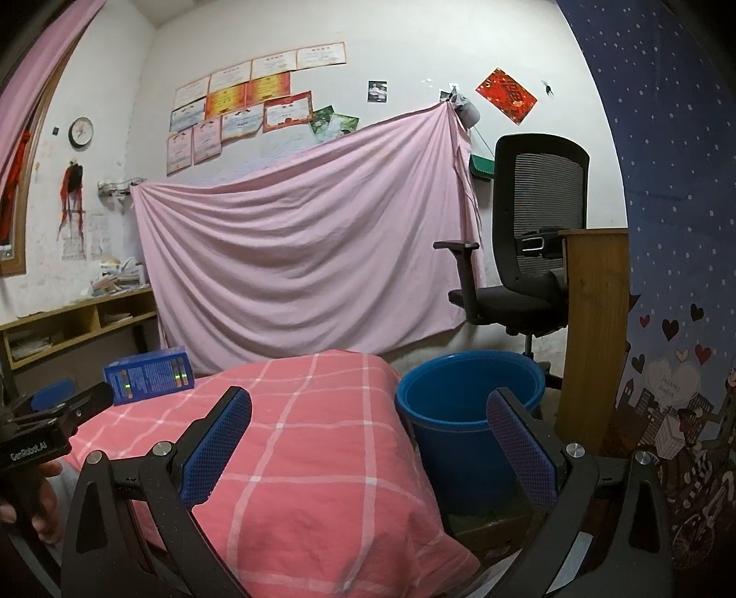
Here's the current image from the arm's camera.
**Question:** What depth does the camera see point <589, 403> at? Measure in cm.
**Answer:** Approx. 54.8 cm.

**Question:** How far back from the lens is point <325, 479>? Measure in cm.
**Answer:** Approx. 20.1 cm.

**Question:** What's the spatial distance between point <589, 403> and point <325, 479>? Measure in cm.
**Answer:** Approx. 73.0 cm.

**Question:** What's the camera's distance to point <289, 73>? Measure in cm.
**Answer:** Approx. 111.4 cm.

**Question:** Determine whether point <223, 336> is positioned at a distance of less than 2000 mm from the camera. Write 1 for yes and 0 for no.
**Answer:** 1

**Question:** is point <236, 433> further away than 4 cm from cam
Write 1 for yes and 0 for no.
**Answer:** 1

